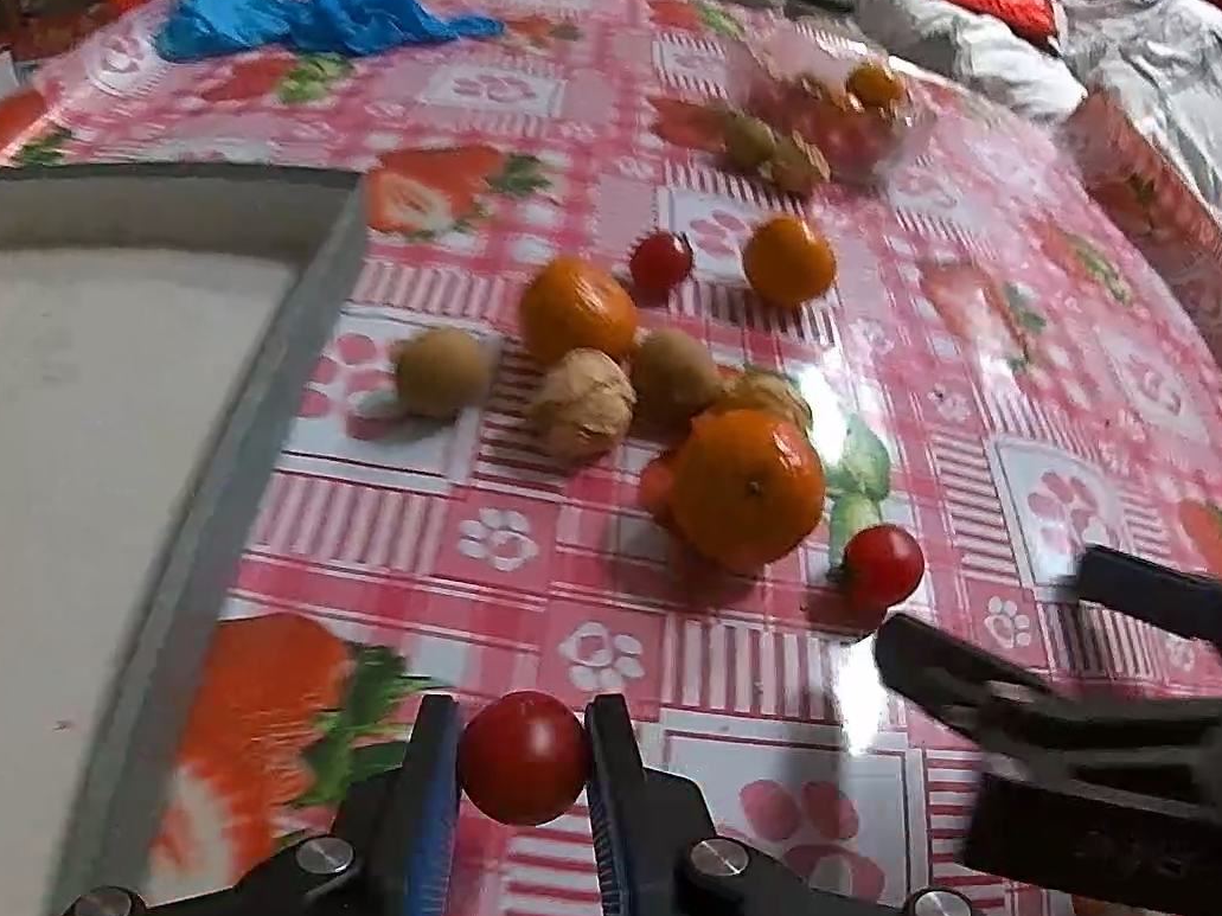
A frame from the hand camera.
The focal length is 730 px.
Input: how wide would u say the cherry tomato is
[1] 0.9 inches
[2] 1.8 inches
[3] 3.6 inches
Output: 1
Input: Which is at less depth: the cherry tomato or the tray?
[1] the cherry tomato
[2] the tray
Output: 1
